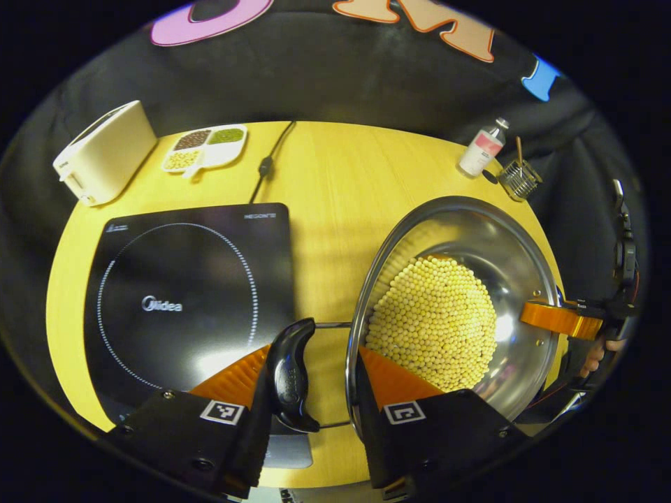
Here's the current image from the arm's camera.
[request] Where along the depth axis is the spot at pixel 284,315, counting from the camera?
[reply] 0.188 m
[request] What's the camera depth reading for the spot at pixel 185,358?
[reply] 0.145 m
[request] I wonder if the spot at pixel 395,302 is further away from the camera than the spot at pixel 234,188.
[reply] no
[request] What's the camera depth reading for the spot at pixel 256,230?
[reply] 0.223 m
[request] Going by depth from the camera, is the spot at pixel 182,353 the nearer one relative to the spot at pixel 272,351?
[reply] no
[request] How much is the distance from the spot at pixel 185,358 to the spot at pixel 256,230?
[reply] 0.164 m
